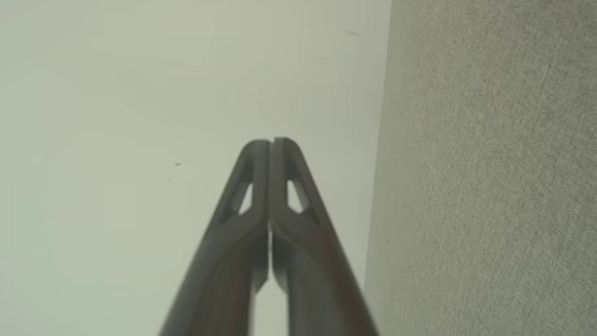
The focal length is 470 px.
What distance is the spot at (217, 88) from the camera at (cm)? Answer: 59.7 cm
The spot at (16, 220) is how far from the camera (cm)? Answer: 66.2 cm
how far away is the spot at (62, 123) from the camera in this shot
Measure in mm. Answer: 601 mm
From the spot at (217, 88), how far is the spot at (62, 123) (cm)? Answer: 21.0 cm
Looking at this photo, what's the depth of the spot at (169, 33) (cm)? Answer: 55.9 cm
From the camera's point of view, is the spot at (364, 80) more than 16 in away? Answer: yes
